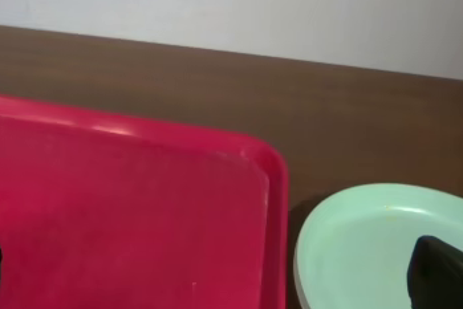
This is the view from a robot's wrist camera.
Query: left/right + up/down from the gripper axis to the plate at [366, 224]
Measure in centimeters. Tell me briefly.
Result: You'd move 12.6 cm to the right and 15.6 cm down.
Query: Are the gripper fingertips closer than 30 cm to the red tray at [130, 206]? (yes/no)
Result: Yes
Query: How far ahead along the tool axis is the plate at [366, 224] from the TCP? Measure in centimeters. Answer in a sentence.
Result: The approach-axis offset between the TCP and the plate at [366, 224] is 19.1 cm.
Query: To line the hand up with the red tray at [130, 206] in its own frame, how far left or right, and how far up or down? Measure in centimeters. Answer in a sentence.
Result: It's 5.8 cm to the left and 15.0 cm down in the gripper's frame.
